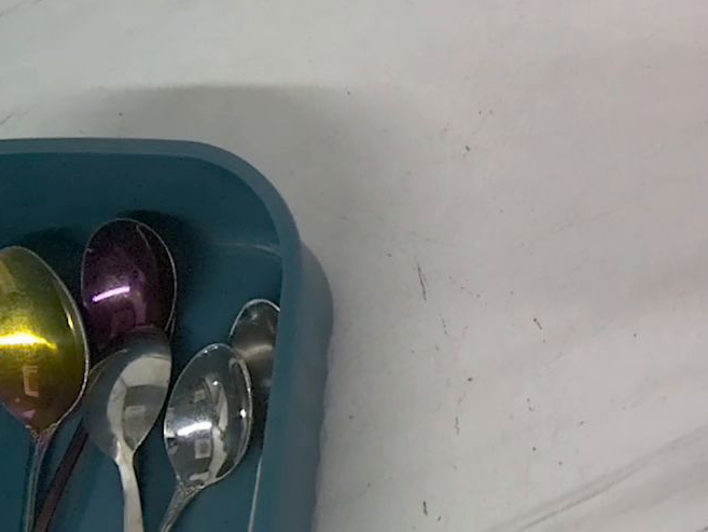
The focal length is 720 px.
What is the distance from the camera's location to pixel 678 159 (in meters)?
0.290

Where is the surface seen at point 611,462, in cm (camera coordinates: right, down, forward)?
(10.0, 7.3, 26.9)

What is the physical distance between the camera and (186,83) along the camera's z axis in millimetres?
380

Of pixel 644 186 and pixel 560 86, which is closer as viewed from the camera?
pixel 644 186

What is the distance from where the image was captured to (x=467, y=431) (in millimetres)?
293

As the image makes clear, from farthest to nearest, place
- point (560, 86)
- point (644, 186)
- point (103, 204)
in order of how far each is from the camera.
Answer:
point (103, 204), point (560, 86), point (644, 186)

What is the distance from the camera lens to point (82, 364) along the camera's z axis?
33.5cm

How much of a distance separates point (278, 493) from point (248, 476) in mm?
64

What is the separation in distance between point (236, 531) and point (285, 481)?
0.063 m

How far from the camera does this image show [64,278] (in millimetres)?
352

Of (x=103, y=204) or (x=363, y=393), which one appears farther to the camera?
(x=103, y=204)

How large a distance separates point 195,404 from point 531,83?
0.608 ft

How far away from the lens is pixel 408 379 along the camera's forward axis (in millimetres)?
307

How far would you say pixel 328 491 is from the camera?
1.005 feet

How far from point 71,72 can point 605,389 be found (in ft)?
0.935

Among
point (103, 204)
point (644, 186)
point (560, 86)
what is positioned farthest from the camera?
point (103, 204)

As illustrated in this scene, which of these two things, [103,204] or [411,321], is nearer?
[411,321]

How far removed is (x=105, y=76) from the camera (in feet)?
1.297

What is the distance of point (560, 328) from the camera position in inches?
11.40

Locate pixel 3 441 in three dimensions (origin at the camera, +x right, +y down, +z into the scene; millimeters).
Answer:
(-131, 67, 353)

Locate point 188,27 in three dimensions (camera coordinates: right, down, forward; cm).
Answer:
(-7.0, -10.4, 38.9)

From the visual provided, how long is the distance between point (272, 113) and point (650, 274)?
185 millimetres

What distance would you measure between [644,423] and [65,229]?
9.75 inches
